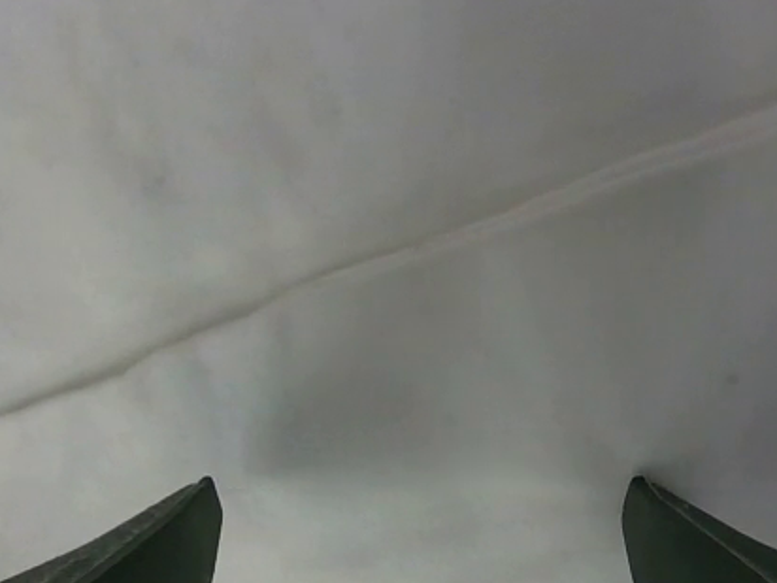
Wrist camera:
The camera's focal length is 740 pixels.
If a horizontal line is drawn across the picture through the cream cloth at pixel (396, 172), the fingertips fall below it.
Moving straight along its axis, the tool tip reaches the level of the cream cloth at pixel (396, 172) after 1.5in.
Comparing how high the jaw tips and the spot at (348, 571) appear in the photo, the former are higher.
